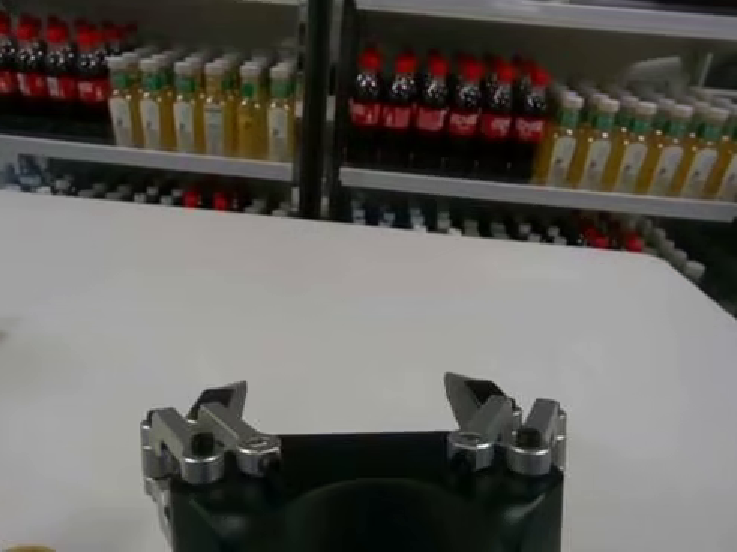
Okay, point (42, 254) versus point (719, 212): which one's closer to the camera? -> point (42, 254)
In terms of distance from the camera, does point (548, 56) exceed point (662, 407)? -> Yes.
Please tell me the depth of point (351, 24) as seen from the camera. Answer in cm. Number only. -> 99.6
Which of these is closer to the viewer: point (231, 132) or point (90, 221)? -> point (90, 221)
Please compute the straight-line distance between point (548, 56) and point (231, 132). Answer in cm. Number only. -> 83.8
